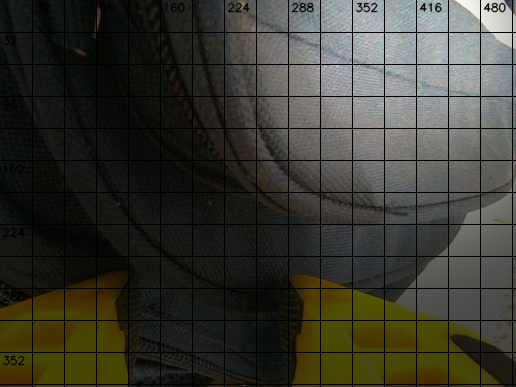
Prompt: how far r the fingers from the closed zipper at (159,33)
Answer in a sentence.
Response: The gap is 6.2 cm.

